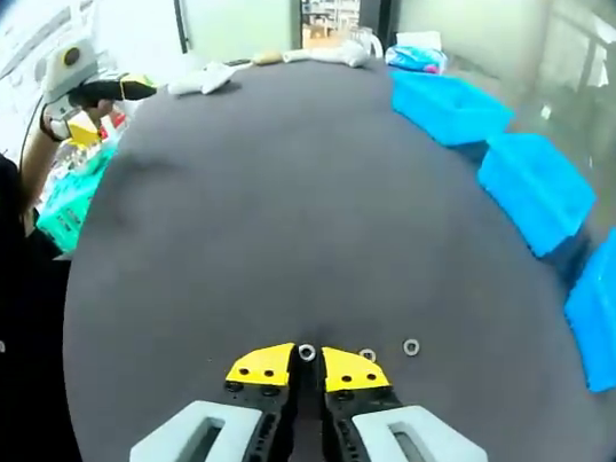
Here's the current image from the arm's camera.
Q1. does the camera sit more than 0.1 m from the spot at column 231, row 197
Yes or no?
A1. Yes.

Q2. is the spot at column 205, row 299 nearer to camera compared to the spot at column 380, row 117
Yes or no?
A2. Yes.

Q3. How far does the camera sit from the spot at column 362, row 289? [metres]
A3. 0.142 m from the camera.

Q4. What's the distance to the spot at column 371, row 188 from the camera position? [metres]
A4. Estimated at 0.194 m.

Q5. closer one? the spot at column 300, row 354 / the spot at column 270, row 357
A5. The spot at column 270, row 357.

